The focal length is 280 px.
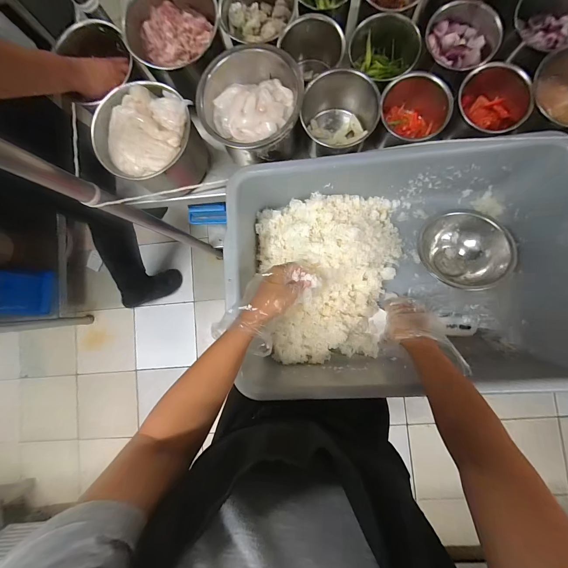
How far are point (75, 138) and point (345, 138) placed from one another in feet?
1.730

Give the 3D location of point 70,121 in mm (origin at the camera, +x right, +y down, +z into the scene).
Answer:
(-394, -300, 510)

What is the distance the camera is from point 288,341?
0.600 meters

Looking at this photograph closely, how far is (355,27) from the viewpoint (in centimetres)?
47.1

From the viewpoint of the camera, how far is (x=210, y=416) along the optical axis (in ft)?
1.144

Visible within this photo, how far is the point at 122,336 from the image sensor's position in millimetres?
1473

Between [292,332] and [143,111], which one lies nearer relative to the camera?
[143,111]

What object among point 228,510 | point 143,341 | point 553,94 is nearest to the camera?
point 228,510

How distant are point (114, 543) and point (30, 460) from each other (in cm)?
171.7

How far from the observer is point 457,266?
23.53 inches

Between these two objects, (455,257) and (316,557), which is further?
(455,257)

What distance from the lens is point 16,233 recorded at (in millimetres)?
1065

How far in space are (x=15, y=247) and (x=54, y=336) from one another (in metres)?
0.534

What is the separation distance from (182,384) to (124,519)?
13.7 cm

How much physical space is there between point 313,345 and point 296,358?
4.5 cm

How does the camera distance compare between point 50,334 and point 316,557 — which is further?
point 50,334

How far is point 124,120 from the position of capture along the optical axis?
1.537 ft

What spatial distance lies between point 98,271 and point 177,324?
0.488m

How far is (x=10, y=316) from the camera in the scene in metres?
1.062

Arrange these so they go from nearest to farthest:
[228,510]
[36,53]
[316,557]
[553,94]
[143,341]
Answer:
1. [316,557]
2. [228,510]
3. [36,53]
4. [553,94]
5. [143,341]

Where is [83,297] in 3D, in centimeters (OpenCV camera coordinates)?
(-97.4, 6.7, 134.4)

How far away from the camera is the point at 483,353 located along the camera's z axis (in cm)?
60.2

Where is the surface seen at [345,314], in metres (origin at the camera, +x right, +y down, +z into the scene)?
(0.132, 0.065, 0.596)
